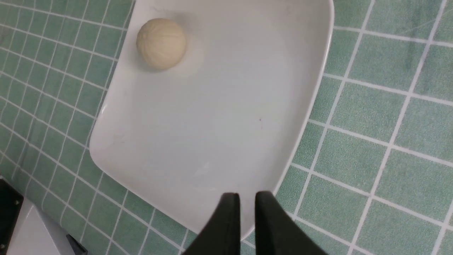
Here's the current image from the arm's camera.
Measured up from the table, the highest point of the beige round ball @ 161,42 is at 2.0 in.
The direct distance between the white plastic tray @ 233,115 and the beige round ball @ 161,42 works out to 4.1 in.
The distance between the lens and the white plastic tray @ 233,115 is 12.4 in.
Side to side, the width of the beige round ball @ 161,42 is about 2.0 in.
